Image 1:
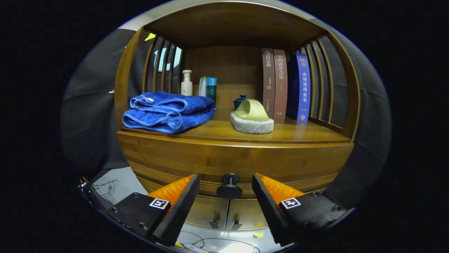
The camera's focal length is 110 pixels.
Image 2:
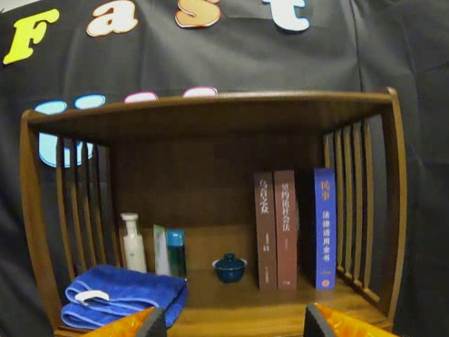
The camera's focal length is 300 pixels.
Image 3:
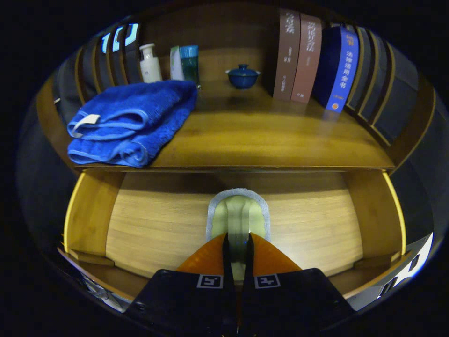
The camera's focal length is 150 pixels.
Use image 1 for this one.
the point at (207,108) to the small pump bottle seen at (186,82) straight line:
189 millimetres
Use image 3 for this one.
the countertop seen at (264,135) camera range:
184 millimetres
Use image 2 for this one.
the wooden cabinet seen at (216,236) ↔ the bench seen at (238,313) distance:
277 millimetres
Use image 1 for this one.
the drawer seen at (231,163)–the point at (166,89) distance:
392 millimetres
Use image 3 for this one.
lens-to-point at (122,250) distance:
182 millimetres
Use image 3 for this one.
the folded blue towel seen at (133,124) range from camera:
142 millimetres
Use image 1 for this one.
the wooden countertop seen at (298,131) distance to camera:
199 millimetres
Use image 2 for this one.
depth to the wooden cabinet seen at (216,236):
707 millimetres
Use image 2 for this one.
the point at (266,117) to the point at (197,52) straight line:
804 millimetres
